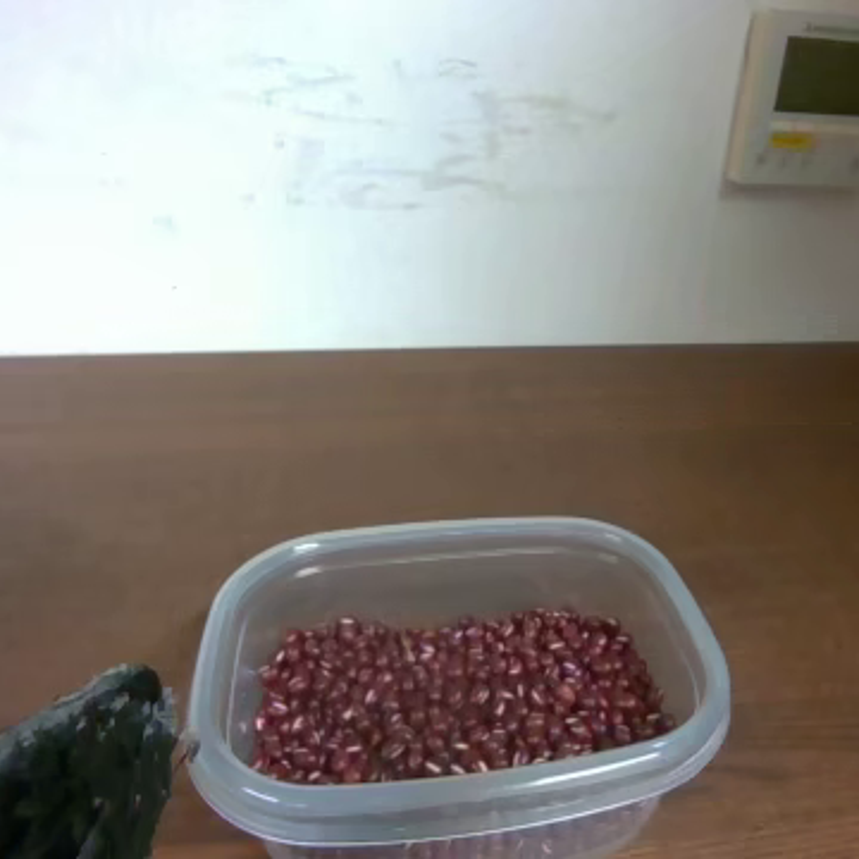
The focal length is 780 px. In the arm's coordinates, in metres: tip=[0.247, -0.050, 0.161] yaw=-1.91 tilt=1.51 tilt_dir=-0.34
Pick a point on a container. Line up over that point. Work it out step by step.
Container: at (428, 573)
Spot straight below the gripper: below the image
Gap right in the image ≈ -0.039 m
Gap up in the image ≈ 0.165 m
Image right, in the arm's axes = (cos(yaw), sin(yaw)) = (cos(-1.91), sin(-1.91)) = (-0.333, -0.943)
Image up, in the arm's axes = (-sin(yaw), cos(yaw)) = (0.943, -0.333)
Move = gap right * image right + gap up * image up = -0.039 * (-0.333, -0.943) + 0.165 * (0.943, -0.333) = (0.169, -0.018) m
New position = tip + move = (0.247, -0.050) + (0.169, -0.018) = (0.416, -0.068) m
Length of the move = sqrt(0.169^2 + (-0.018)^2) = 0.170 m
Already lined up (within 0.02 m)? 0.170 >= 0.02, so no
